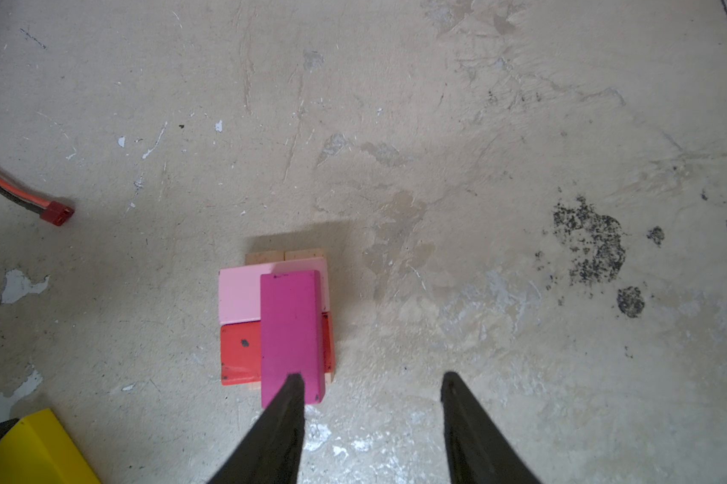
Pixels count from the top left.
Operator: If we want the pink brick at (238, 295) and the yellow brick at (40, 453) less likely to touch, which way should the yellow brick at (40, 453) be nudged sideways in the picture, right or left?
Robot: left
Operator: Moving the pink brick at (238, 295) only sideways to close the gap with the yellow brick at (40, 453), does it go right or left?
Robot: left
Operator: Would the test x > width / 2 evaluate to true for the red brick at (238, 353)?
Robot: no
